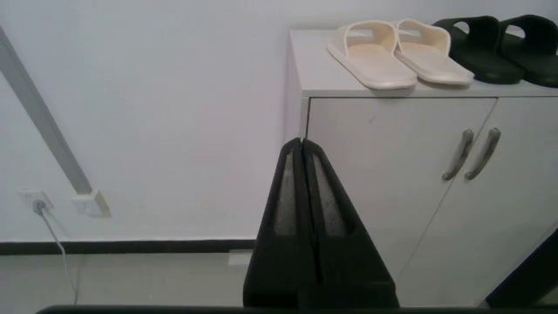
The depth at pixel (375,120) is 29.7 centimeters.
The depth at pixel (49,176) is 61.2 centimeters.
The depth at pixel (329,140) is 30.8 centimeters.
The depth at pixel (50,231) is 71.3 centimeters.
The depth at pixel (51,269) is 74.7 centimeters.
The depth at pixel (112,105) is 51.7 centimeters.
